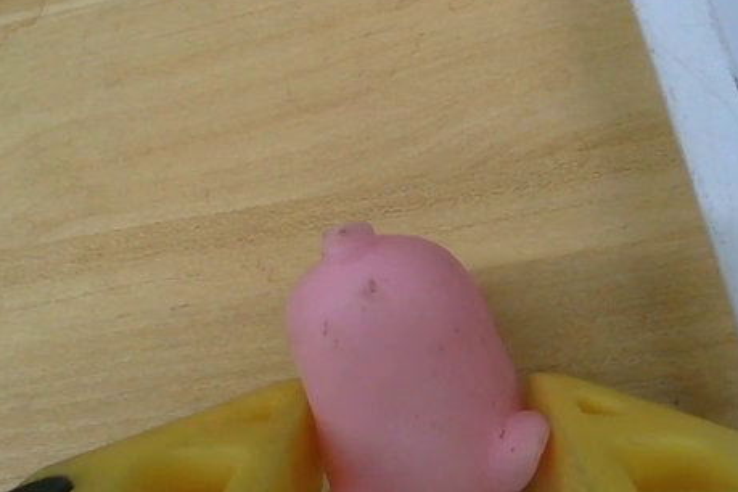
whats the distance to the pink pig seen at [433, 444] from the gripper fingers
approx. 1.6 centimeters
